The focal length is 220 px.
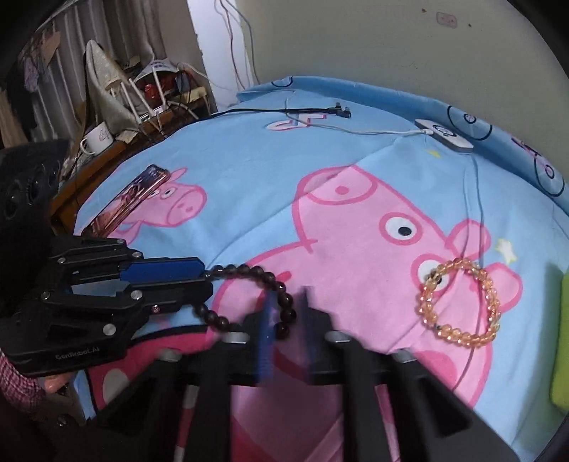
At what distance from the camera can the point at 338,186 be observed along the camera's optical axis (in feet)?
0.606

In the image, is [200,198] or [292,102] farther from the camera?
[292,102]

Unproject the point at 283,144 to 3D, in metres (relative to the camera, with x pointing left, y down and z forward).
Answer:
(0.004, -0.122, 0.253)

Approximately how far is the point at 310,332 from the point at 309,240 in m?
0.080

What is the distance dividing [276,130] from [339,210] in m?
0.192

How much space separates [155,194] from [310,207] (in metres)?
0.195

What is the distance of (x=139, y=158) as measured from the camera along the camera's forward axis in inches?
13.40

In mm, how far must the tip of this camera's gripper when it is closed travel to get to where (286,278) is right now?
16

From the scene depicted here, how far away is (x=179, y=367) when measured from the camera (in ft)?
0.202

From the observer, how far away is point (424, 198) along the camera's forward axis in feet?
0.531

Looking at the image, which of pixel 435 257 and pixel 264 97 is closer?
pixel 435 257

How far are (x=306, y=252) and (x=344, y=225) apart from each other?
3.7 centimetres

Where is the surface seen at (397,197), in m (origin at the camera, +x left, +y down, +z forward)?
(-0.095, -0.038, 0.167)

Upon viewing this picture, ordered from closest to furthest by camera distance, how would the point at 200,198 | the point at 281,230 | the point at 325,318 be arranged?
the point at 325,318, the point at 281,230, the point at 200,198

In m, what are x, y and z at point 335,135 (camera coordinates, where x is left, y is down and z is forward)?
(-0.064, -0.139, 0.255)

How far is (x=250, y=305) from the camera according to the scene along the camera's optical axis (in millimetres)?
128

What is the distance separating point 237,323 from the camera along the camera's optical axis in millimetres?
122

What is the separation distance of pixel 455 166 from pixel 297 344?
10.03 inches

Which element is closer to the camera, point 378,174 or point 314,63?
point 378,174

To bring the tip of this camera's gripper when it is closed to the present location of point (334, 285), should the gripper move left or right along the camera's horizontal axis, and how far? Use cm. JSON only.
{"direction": "right", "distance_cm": 2.8}

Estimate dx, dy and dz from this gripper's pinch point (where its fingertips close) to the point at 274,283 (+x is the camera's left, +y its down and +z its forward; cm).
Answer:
(0.9, -1.2, 0.2)

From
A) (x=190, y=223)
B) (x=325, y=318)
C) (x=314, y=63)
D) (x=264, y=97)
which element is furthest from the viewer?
(x=264, y=97)

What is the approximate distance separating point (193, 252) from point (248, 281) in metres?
0.057

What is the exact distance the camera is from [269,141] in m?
0.266

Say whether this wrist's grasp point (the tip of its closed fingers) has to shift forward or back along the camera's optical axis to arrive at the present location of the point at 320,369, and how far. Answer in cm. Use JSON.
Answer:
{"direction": "back", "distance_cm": 6.4}

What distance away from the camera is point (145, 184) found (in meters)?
0.248

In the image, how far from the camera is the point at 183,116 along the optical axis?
1.727 ft
